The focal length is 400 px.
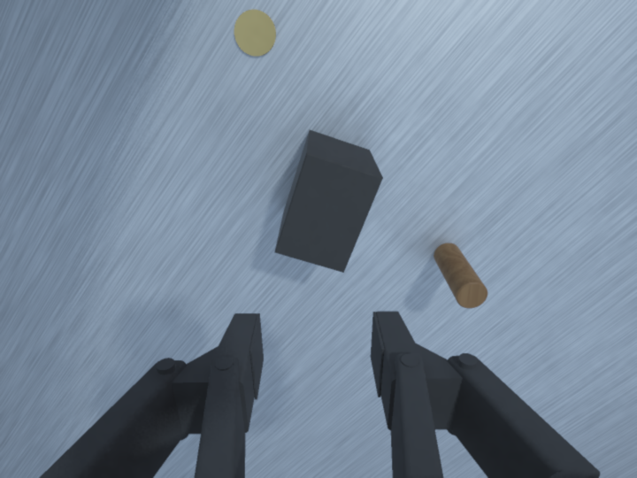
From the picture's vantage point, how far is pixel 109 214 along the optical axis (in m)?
0.291

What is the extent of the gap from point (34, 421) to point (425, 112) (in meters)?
0.443

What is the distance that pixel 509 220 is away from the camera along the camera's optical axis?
0.292 m

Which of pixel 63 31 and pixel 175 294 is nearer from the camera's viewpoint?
pixel 63 31

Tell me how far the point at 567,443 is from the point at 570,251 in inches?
10.30

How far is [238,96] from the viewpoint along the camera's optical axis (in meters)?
0.256

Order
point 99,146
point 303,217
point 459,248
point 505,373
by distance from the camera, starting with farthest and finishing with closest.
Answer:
point 505,373 → point 459,248 → point 99,146 → point 303,217

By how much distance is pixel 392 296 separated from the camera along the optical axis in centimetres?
32.0

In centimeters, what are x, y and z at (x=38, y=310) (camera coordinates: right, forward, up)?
(-22.8, 32.7, -5.8)

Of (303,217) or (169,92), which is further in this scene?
(169,92)

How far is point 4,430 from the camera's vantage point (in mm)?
389

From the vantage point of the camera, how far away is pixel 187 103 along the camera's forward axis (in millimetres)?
257

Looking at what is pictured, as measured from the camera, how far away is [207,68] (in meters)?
0.249

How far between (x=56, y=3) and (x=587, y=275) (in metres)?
0.405

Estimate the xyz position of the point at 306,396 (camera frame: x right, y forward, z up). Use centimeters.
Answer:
(-1.1, 36.8, -14.4)

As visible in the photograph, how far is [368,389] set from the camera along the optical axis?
0.363 meters

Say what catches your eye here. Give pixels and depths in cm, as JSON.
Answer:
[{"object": "coin", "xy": [255, 33], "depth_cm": 23.8}, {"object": "cylinder", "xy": [460, 276], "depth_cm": 25.8}, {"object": "block", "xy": [328, 202], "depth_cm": 21.7}]

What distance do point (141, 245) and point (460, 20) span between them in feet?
0.861
